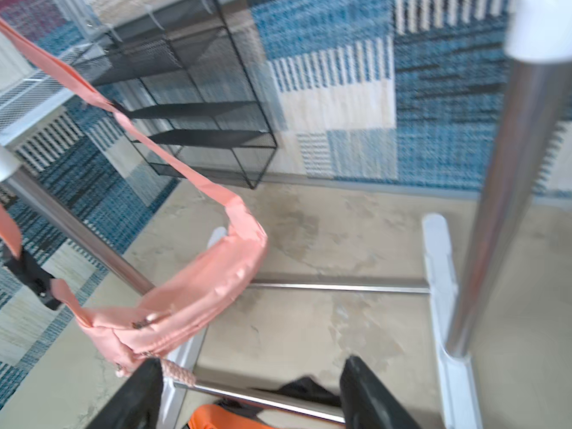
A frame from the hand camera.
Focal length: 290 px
> Nearer to camera: the point at [394, 194], or the point at [272, 175]?
The point at [394, 194].
> What's the distance to the point at [83, 217] from the camera position?
Around 68.0 cm.
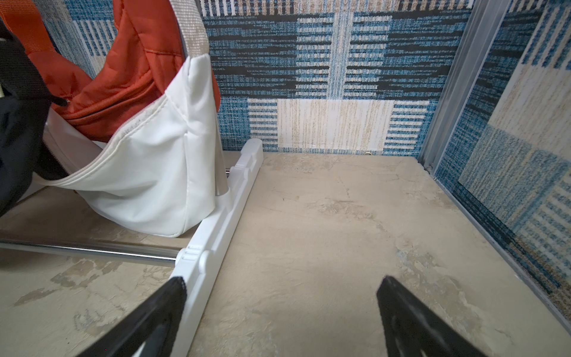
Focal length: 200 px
> What's the distance to the point at [476, 47] from the camera position?
Around 34.5 cm.
